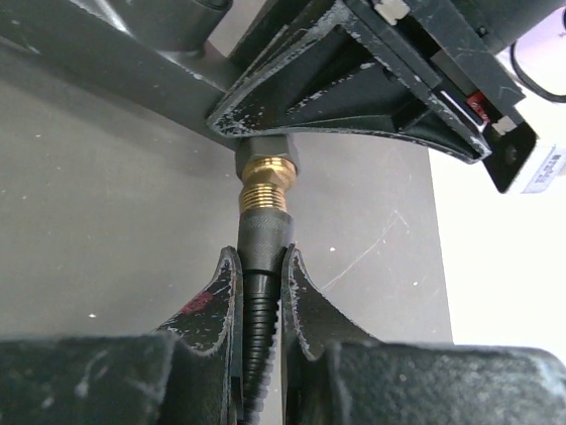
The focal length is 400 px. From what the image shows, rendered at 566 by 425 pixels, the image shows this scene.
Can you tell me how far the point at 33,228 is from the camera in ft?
0.535

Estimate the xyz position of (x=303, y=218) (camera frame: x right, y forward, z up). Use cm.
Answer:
(1.6, 31.7, -0.5)

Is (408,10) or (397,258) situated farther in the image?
(397,258)

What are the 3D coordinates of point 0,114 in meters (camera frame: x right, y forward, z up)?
(-0.117, 0.159, 0.040)

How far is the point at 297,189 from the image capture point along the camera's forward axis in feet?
1.041

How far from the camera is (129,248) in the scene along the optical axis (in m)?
0.196

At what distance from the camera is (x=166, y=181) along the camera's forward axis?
8.66 inches

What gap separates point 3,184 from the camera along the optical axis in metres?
0.157

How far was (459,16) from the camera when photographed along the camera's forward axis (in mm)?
128

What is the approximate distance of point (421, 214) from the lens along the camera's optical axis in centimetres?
53.6

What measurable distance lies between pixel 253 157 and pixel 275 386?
13.7 cm

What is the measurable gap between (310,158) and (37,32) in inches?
9.05

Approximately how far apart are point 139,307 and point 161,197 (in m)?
0.059

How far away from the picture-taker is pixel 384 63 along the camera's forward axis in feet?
0.445

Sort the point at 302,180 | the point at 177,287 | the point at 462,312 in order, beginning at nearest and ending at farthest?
the point at 177,287, the point at 302,180, the point at 462,312

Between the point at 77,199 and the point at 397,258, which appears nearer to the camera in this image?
the point at 77,199

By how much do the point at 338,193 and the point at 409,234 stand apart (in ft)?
0.551

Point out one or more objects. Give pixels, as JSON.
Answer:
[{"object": "brass thread", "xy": [266, 186]}]
